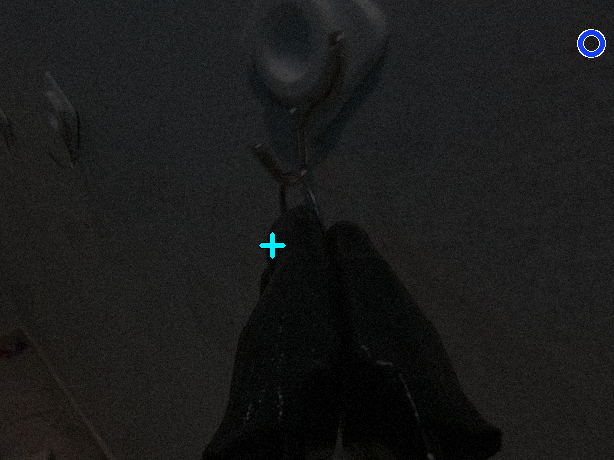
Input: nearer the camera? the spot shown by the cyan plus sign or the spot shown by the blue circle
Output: the spot shown by the blue circle
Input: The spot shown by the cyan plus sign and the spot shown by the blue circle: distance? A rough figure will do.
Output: approx. 8 cm
